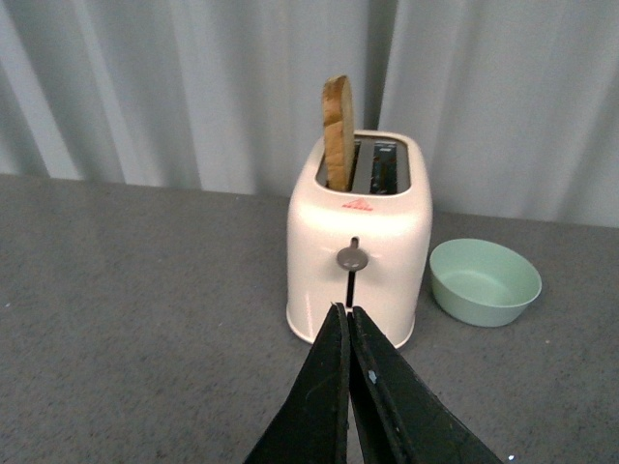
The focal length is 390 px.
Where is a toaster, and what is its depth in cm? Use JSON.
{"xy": [360, 241], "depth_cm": 30.0}
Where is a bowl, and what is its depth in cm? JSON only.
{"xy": [485, 284], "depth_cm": 48.4}
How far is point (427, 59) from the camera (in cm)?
50.8
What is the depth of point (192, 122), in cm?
61.8
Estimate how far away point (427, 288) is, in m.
0.476
